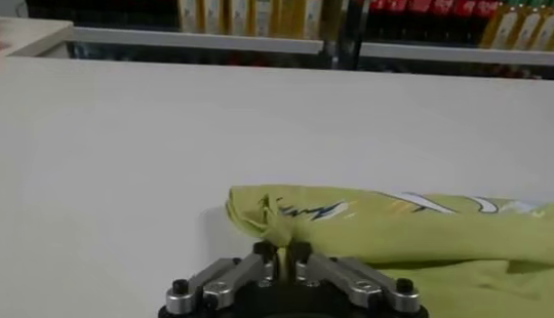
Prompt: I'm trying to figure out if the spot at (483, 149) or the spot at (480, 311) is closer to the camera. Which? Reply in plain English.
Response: From the camera's viewpoint, the closer of the spot at (483, 149) and the spot at (480, 311) is the spot at (480, 311).

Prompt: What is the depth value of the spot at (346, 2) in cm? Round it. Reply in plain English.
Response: Judging by eye, the spot at (346, 2) is 91 centimeters from the camera.

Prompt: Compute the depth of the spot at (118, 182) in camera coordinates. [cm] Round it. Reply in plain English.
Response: The spot at (118, 182) has a depth from the camera of 28 centimeters.

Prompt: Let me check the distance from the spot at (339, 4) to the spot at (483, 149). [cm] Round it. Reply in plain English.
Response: The direct distance between the spot at (339, 4) and the spot at (483, 149) works out to 67 centimeters.

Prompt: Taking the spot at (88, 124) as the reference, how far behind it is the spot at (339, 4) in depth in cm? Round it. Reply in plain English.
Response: Behind the spot at (88, 124), at a greater camera distance, sits the spot at (339, 4), by 58 centimeters.

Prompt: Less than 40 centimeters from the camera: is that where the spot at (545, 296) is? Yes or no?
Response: yes

